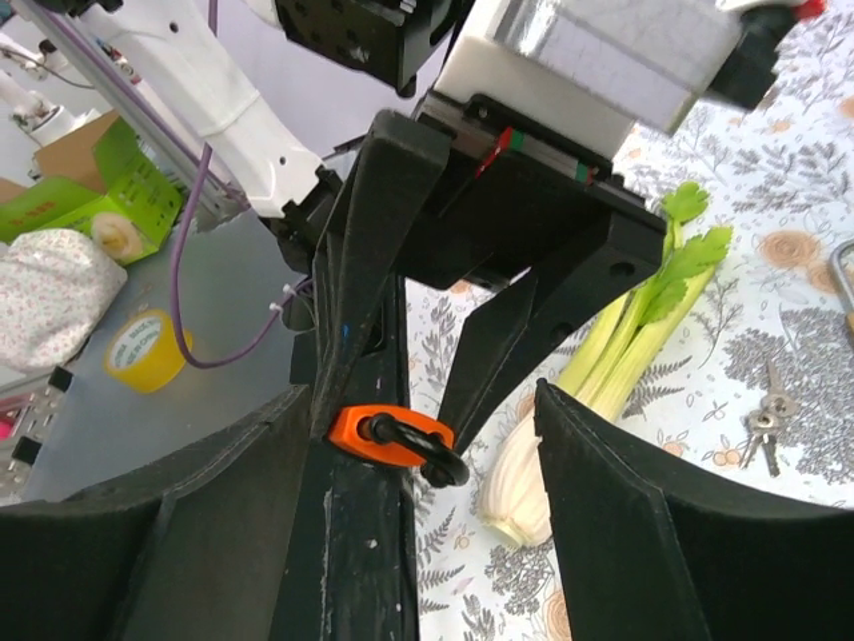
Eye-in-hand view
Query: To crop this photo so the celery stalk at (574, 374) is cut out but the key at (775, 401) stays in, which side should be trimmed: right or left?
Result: Left.
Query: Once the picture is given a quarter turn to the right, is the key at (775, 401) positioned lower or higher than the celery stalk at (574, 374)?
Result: Lower.
